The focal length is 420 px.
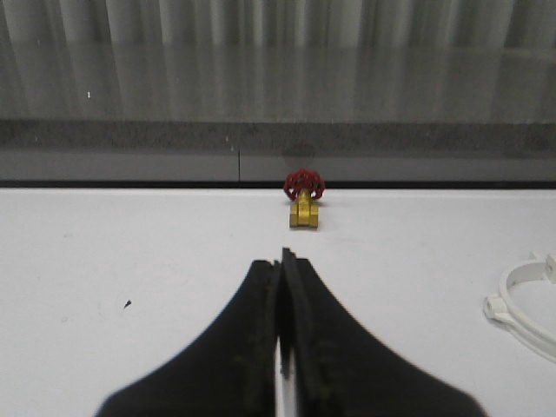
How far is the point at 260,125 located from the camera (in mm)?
546

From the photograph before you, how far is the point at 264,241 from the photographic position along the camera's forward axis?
474 millimetres

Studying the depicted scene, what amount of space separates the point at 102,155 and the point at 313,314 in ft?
1.798

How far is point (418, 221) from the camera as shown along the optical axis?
51.3 centimetres

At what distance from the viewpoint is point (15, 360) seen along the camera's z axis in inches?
12.86

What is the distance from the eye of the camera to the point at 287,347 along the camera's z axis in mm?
101

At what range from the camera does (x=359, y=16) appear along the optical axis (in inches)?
39.78

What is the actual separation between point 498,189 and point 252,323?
590 millimetres

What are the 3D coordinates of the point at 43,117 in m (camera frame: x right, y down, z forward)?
(-0.302, -0.092, 0.550)

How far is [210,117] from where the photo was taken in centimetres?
55.5

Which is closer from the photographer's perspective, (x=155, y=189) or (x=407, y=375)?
(x=407, y=375)

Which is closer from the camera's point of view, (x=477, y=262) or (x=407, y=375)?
(x=407, y=375)

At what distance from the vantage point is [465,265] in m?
0.436

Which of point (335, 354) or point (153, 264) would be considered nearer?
point (335, 354)

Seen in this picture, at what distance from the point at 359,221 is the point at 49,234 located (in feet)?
1.173

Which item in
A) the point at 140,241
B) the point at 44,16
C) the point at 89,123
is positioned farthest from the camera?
the point at 44,16

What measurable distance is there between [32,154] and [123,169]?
0.118m

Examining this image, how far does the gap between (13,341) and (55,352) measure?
0.040 meters

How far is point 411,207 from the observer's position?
1.782 ft

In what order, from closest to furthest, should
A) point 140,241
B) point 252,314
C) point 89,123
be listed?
point 252,314
point 140,241
point 89,123

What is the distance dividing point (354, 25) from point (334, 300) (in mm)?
1024

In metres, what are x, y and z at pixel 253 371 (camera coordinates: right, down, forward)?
(-0.004, 0.029, 0.067)

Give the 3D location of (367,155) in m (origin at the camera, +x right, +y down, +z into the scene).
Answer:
(0.118, -0.045, 0.566)
